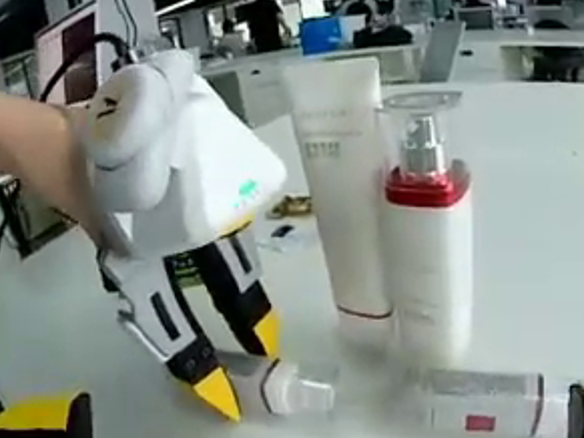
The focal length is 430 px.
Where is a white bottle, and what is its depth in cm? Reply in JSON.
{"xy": [426, 207], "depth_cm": 19.5}
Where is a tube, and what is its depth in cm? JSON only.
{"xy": [332, 91], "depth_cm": 21.6}
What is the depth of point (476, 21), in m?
3.753
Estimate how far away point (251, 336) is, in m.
0.251
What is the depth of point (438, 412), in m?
0.202
